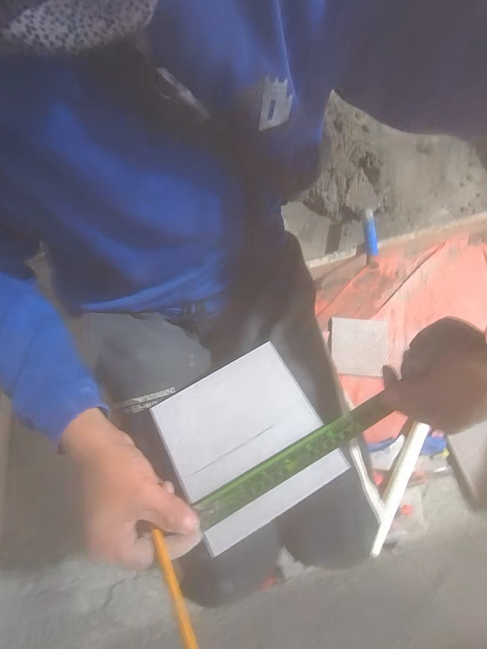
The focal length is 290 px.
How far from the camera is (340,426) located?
297mm

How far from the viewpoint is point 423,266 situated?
2.868ft

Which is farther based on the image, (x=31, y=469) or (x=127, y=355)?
(x=31, y=469)

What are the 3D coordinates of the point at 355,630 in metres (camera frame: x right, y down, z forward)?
(0.172, 0.472, 0.455)

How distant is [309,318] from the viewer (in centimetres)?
38.6

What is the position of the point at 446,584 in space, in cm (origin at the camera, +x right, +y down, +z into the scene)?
(34.1, 43.6, 49.5)

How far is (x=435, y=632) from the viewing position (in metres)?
0.414

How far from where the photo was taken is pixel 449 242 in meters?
0.881

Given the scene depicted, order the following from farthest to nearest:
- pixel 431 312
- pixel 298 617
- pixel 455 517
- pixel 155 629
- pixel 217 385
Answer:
pixel 431 312 → pixel 455 517 → pixel 155 629 → pixel 298 617 → pixel 217 385

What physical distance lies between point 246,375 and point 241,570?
17.7cm

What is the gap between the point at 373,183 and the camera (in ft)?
2.732

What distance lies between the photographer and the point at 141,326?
15.01 inches

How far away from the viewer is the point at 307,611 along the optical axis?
0.503 metres

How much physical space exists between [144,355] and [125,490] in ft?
0.515

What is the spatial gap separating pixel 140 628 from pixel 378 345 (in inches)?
31.62

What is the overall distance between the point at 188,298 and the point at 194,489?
22.8 cm

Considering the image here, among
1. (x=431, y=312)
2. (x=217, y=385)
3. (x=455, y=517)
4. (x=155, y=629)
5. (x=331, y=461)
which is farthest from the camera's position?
(x=431, y=312)

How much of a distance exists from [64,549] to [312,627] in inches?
20.54

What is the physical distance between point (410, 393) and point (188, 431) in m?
0.221

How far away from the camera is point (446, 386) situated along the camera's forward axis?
25.6cm

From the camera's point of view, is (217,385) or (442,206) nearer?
(217,385)

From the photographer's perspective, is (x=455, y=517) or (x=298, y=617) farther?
(x=455, y=517)

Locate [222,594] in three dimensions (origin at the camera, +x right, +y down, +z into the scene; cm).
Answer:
(-1.9, 23.9, 26.2)
